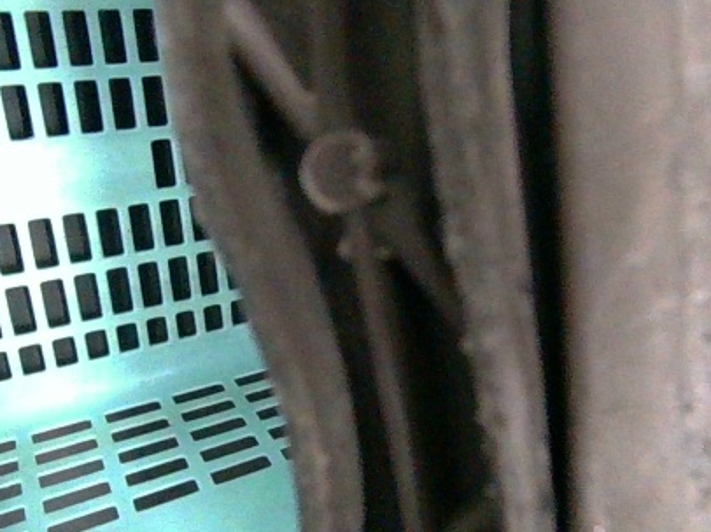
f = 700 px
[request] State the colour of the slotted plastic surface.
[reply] The slotted plastic surface is turquoise.
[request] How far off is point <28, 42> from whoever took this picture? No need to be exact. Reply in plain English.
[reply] The depth of point <28, 42> is 28 cm.
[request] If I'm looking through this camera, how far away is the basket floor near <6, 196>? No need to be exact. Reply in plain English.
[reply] The range from the camera to the basket floor near <6, 196> is 28 cm.
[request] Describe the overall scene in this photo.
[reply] Brownish-grey, worn-looking bars and a wide panel run from top to bottom across the middle and right of the view, with a round knob-like part among the bars. Behind them on the left is a turquoise plastic basket with rows of rectangular openings. The picture is somewhat blurry.
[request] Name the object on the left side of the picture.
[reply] A plastic basket with slotted sides
